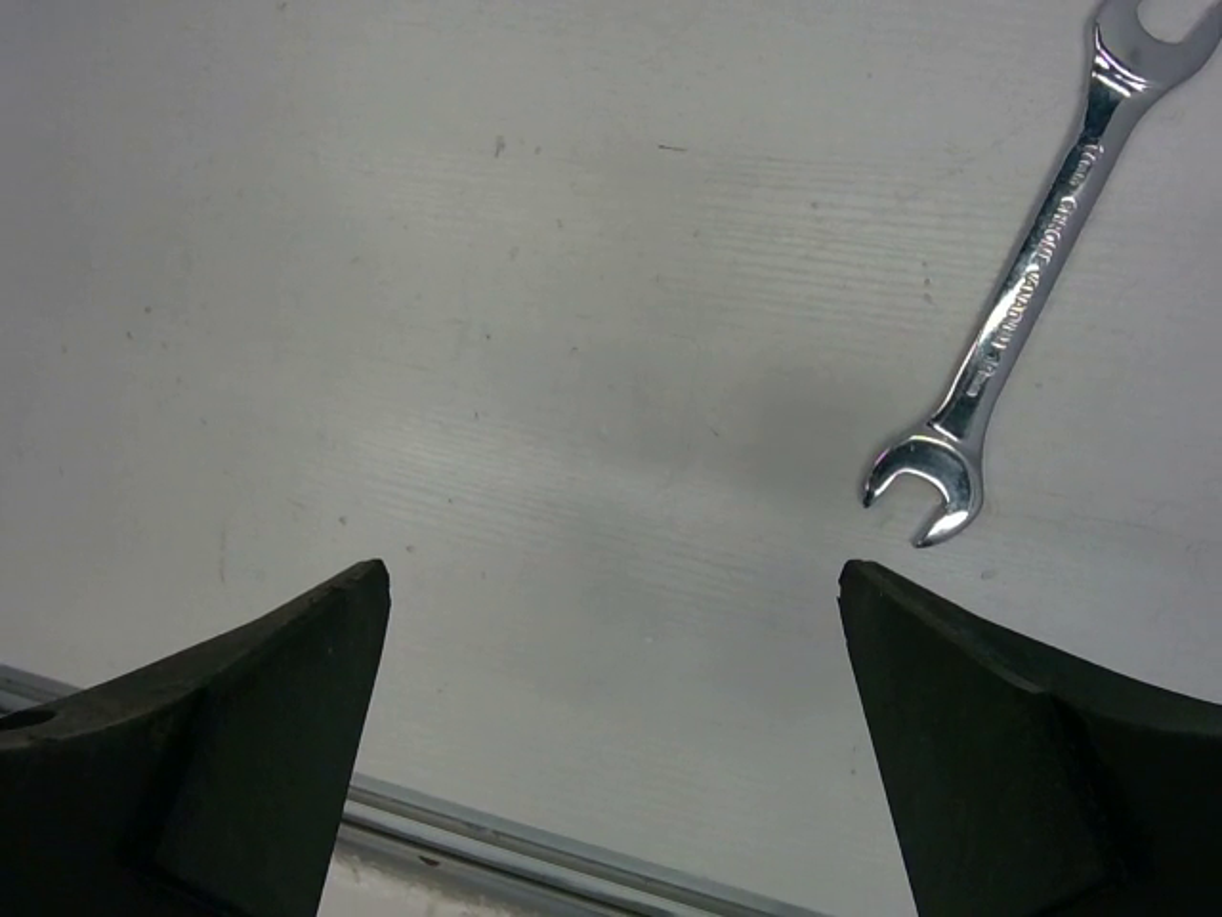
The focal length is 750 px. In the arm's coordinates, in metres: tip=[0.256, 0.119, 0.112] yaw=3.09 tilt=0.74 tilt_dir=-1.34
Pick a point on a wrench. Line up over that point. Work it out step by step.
Wrench: pixel (1138, 67)
Spot straight below the gripper: (700, 481)
Gap right in the picture ≈ 0.129 m
Gap up in the picture ≈ 0.127 m
Picture right, in the arm's axes = (cos(yaw), sin(yaw)) = (cos(3.09), sin(3.09)) = (-0.999, 0.052)
Picture up, in the arm's axes = (-sin(yaw), cos(yaw)) = (-0.052, -0.999)
Move = gap right × picture right + gap up × picture up = 0.129 × (-0.999, 0.052) + 0.127 × (-0.052, -0.999) = (-0.135, -0.120) m
Goal = tip + move = (0.256, 0.119) + (-0.135, -0.120) = (0.121, -0.001) m
Length of the move = √((-0.135)² + (-0.120)²) = 0.181 m
Lined up before moving (within 0.02 m)? 0.181 ≥ 0.02, so no
